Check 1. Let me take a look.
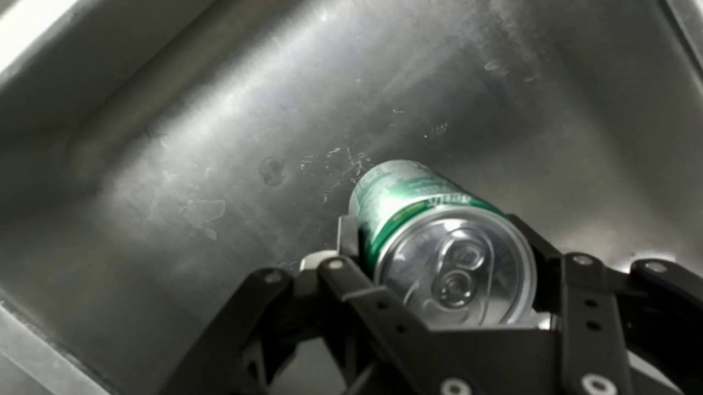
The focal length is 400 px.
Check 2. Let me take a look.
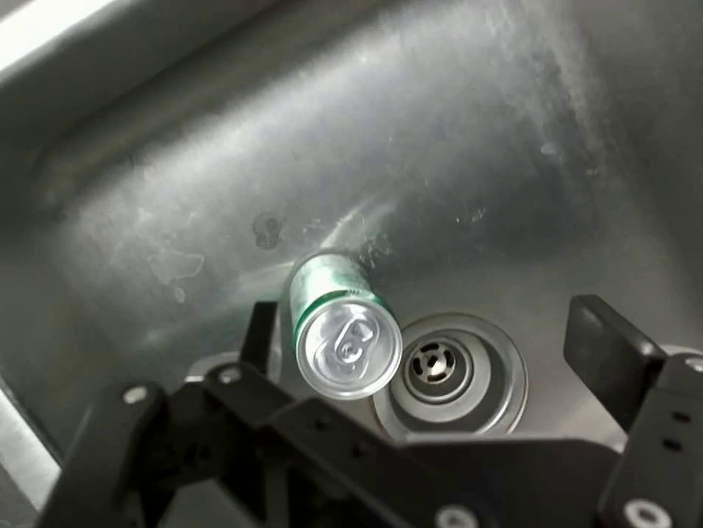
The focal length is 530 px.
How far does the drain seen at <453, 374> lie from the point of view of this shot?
Looks like 40.0 centimeters.
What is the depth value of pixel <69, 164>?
It's about 32.7 centimeters away.
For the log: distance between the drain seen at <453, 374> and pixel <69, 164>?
I'd say 29.9 centimeters.
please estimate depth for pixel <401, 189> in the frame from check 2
Looks like 35.9 centimeters.
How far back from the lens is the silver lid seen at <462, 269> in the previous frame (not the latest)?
Its depth is about 13.9 centimeters.
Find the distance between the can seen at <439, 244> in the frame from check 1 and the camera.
Depth: 13.7 centimeters.
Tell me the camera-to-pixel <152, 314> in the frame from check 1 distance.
Approximately 31.2 centimeters.
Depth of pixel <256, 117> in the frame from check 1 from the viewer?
About 31.4 centimeters.
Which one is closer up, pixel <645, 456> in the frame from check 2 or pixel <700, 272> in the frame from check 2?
It's pixel <645, 456> in the frame from check 2.
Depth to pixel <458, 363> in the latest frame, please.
Pixel <458, 363> in the latest frame sits about 39.8 centimeters away.
